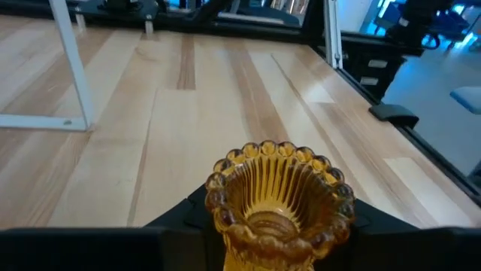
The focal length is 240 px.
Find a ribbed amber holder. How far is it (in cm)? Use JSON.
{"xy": [279, 199], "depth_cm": 9.0}
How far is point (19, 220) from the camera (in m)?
0.146
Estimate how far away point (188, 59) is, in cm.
37.7
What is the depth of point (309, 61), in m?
0.448
